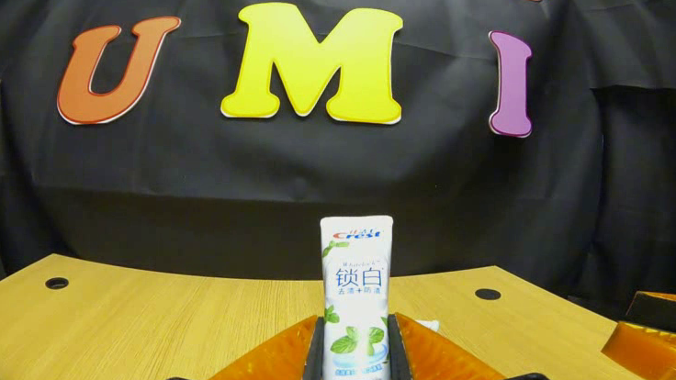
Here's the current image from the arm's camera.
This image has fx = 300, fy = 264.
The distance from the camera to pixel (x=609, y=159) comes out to 61.7 cm.
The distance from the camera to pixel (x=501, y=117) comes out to 56.6 cm.
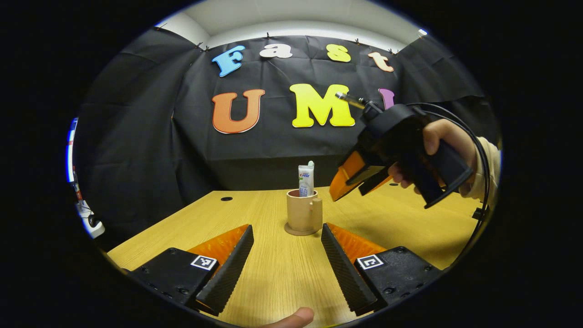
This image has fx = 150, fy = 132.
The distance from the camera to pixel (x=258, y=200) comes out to 54.0 cm.
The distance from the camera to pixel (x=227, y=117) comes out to 64.5 cm.
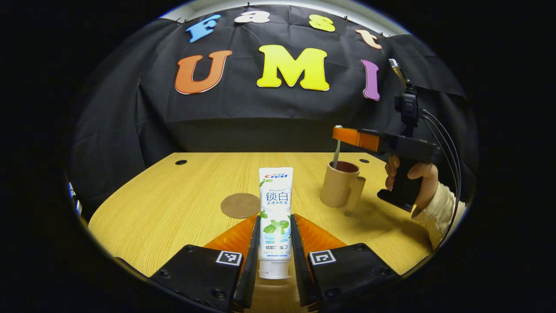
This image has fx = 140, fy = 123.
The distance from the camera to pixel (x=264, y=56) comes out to 49.0 cm.
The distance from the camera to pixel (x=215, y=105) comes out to 52.4 cm.
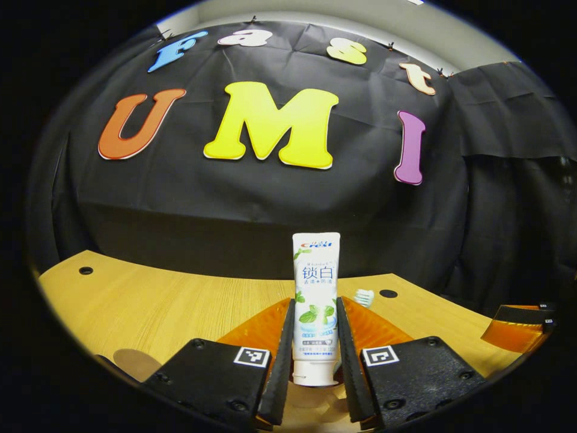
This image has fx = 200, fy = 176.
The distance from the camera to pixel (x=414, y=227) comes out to 55.0 cm.
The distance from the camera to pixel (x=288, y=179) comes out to 47.5 cm.
